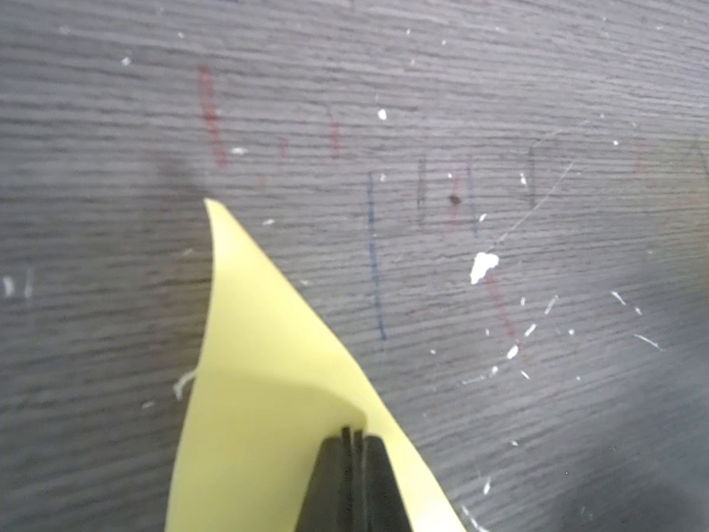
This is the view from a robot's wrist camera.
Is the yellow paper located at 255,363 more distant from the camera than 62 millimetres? Yes
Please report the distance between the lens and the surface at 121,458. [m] 0.078 metres
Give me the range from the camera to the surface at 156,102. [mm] 72 millimetres
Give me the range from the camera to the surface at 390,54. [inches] 3.6 inches
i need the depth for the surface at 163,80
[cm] 7.2 centimetres
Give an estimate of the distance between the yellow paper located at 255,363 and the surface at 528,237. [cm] 8.4 centimetres
